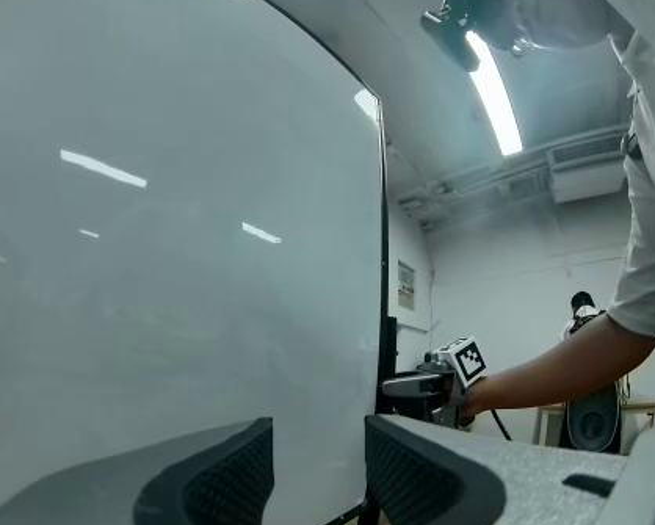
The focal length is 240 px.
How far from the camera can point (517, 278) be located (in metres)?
2.55

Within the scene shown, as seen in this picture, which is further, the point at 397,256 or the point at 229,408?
the point at 397,256

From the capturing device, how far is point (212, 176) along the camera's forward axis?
8.66 inches

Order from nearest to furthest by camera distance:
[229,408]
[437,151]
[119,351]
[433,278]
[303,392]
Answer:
[119,351] → [229,408] → [303,392] → [437,151] → [433,278]

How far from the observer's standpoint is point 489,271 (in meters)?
2.84

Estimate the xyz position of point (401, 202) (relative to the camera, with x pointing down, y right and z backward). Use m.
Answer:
(-0.826, 1.009, -3.189)

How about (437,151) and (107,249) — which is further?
(437,151)

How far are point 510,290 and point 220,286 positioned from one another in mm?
3387

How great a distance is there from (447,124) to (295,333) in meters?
2.88

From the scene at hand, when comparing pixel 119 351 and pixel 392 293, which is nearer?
pixel 119 351

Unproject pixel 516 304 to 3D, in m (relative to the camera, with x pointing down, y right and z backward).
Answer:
(0.441, 2.334, -2.468)

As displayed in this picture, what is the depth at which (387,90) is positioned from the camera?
204.6 centimetres

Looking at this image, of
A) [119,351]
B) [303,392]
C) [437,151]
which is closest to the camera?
[119,351]

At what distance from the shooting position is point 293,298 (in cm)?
25.7

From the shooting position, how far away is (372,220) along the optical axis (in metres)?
0.41

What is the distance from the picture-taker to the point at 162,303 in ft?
0.53

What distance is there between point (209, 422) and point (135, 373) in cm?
7.5

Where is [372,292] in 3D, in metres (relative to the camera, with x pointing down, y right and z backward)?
(0.046, 0.070, -0.366)

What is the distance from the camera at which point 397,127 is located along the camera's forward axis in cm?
241.5

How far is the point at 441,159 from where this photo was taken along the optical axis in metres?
2.69

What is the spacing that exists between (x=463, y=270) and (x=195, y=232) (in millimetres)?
3576

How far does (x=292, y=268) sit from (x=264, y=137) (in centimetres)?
17.0

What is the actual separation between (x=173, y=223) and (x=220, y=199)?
5.4 cm
